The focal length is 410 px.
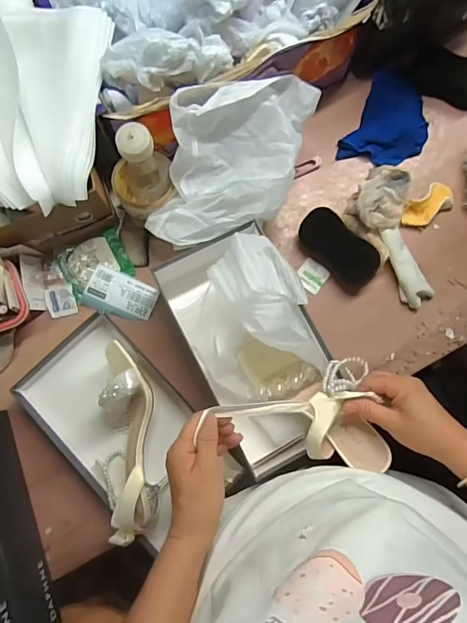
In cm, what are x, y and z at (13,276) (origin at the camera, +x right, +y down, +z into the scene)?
(-30.8, -4.9, 57.0)

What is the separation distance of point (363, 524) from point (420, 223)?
1.535 feet

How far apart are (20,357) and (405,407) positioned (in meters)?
0.52

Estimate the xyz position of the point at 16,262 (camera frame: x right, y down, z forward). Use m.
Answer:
(-0.309, -0.069, 0.578)

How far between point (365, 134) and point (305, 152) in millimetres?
96

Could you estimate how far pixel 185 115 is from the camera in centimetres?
49.3

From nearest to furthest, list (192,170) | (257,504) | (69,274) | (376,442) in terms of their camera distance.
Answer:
(257,504), (376,442), (192,170), (69,274)

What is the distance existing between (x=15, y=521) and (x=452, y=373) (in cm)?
123.0

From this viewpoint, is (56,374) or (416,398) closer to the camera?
(416,398)

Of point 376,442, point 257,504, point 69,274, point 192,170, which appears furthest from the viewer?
point 69,274

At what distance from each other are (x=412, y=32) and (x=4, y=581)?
2.970ft

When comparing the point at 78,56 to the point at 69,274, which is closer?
the point at 78,56

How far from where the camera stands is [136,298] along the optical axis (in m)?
0.61

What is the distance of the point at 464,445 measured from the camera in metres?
0.40

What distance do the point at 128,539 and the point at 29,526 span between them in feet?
0.49

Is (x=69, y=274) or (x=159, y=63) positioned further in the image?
(x=69, y=274)

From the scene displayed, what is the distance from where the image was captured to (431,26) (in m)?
0.61

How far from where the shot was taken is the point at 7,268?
0.56m

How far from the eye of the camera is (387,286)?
61.8 cm

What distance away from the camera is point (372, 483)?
39.5 cm

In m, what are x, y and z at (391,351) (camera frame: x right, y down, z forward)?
(0.239, 0.060, 0.614)

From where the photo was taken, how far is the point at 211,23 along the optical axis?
1.702ft

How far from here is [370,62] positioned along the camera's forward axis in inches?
24.95
